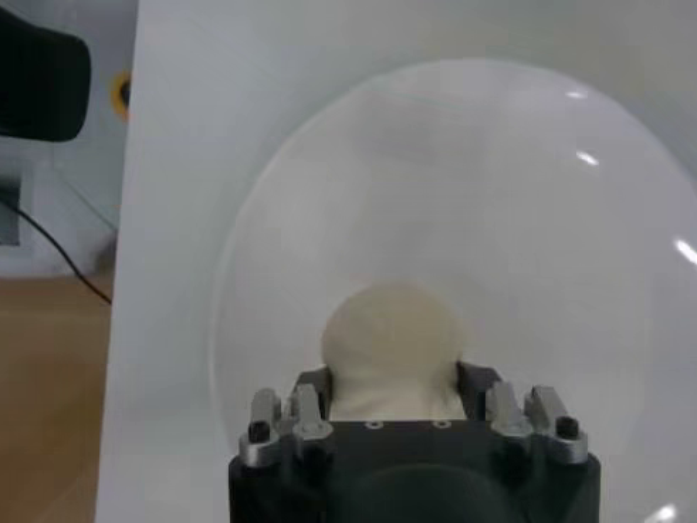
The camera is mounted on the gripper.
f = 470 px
1. Say the depth of the spot at x=158, y=131. Roughly is fine.
I'd estimate 28 centimetres.
2. Quick one: how much further out is the spot at x=125, y=84 than the white plate at x=514, y=215? Roughly is fine.
48 centimetres more distance.
3. Length of the straight line joining the spot at x=158, y=131 and the white plate at x=514, y=215? Roughly is fine.
~22 centimetres
4. dist the spot at x=125, y=84 to the spot at x=217, y=313? Roughly is fine.
66 centimetres
5. Depth to the spot at x=199, y=311, please. Roughly is fine.
I'd estimate 27 centimetres.
6. Estimate the camera's range to the spot at x=217, y=313. Roughly is fine.
I'd estimate 25 centimetres.
7. Quick one: depth of the spot at x=643, y=205? Roughly is fine.
It's 28 centimetres away.
